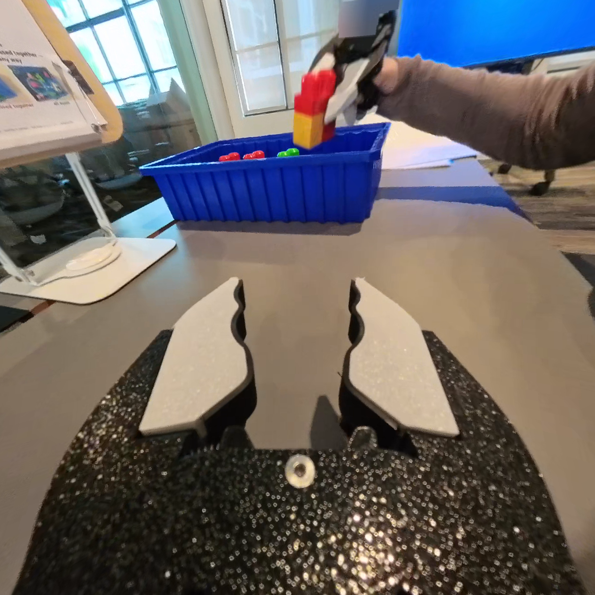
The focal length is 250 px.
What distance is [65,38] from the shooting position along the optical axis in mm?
349

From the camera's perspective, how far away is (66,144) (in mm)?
326

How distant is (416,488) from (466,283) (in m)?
0.260

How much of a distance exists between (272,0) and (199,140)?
185.9 centimetres

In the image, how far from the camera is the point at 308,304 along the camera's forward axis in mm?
259

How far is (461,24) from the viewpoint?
182.3 cm

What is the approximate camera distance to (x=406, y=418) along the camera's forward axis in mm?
63

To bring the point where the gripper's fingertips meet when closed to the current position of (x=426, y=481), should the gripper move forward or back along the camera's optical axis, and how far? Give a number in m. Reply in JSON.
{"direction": "back", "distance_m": 0.096}

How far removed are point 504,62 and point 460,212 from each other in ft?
8.366

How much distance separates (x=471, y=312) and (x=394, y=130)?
814 millimetres

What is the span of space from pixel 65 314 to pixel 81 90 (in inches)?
12.61

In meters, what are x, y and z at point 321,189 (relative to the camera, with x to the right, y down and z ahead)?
(0.036, -0.162, 0.373)

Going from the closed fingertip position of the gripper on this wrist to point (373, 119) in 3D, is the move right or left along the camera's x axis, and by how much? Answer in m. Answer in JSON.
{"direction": "right", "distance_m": 0.236}

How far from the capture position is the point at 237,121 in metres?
3.885

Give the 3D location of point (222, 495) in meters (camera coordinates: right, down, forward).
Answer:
(-0.014, 0.037, 0.046)

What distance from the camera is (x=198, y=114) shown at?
3.631 metres

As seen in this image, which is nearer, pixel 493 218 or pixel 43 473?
pixel 43 473

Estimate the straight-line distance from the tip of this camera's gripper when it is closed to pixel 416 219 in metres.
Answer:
0.317

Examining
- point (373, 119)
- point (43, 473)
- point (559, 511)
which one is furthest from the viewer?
point (373, 119)

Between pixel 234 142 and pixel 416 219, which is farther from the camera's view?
pixel 234 142

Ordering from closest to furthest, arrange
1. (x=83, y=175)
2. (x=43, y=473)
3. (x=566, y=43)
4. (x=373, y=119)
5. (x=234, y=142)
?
1. (x=43, y=473)
2. (x=83, y=175)
3. (x=234, y=142)
4. (x=373, y=119)
5. (x=566, y=43)

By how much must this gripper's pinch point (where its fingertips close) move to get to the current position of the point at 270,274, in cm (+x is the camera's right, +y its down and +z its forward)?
(-3.4, -2.1, 17.0)

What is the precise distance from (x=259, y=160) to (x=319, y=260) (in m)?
0.179

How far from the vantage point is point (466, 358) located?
188 millimetres

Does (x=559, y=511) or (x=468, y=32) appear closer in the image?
(x=559, y=511)

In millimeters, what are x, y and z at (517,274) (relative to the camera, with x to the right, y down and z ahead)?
(225, -24, 255)

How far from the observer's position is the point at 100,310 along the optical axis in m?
0.297
